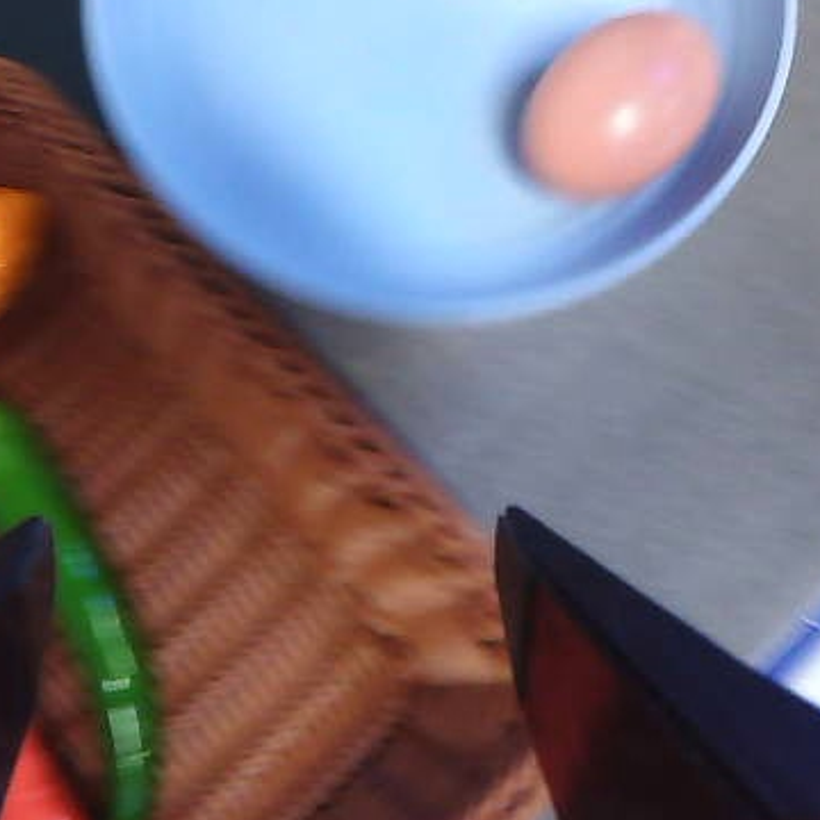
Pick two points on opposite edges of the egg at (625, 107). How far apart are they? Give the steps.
Physical size ≈ 4.3 cm
Edge pixels: (566, 48), (678, 161)
Size in the image = sqrt((678 - 566)^2 + (161 - 48)^2) = 159 px
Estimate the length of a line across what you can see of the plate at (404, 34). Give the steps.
Physical size ≈ 19.2 cm
Edge pixels: (85, 34), (793, 34)
Size in the image = 793 - 85 = 708 px
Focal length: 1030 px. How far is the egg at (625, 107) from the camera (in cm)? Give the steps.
Distance from the camera = focal length * physical size / size in the image = 1030 * 4.3 / 159 = 27.9 cm
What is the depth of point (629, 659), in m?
0.090
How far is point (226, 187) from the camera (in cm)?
29.4
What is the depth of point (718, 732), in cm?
7.9
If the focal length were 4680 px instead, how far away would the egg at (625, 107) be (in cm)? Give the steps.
Distance from the camera = focal length * physical size / size in the image = 4680 * 4.3 / 159 = 126.6 cm
